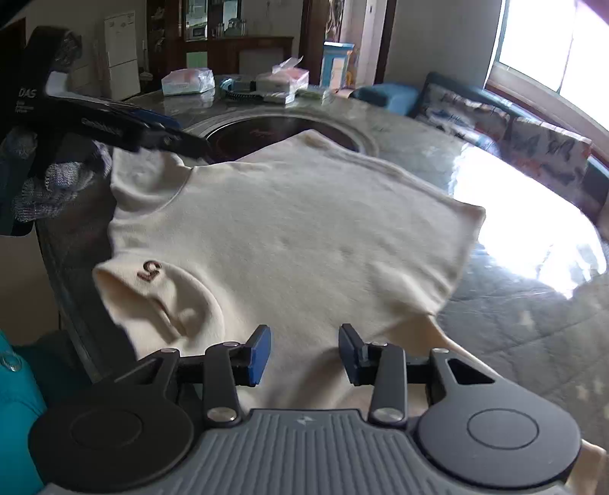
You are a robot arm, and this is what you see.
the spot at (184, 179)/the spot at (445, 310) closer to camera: the spot at (445, 310)
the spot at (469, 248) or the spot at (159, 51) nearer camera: the spot at (469, 248)
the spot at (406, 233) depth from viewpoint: 9.6 inches
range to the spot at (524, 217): 12.7 inches
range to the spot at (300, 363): 6.2 inches
